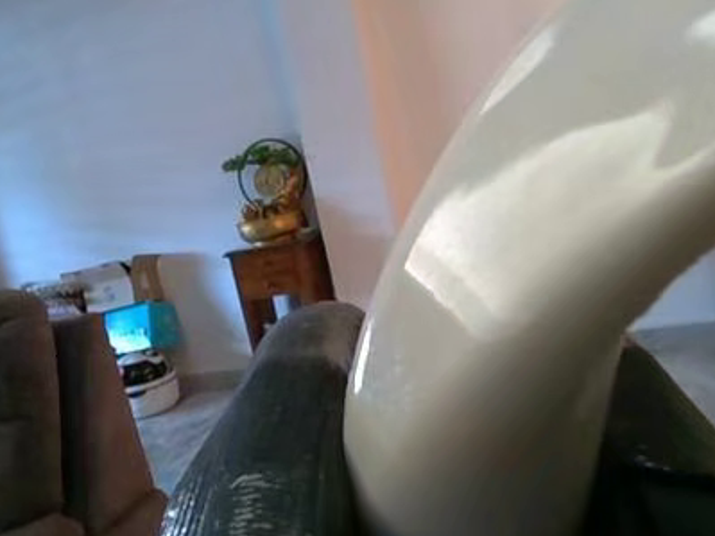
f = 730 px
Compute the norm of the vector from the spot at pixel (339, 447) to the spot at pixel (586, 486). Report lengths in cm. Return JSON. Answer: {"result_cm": 2.1}
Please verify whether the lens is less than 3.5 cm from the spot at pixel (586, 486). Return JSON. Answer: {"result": false}
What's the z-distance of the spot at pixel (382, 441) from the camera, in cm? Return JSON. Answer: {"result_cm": 5.7}
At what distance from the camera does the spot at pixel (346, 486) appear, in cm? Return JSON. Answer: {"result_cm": 5.9}
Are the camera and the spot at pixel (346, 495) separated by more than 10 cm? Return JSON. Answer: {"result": false}
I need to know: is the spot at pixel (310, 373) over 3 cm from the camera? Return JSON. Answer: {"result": true}
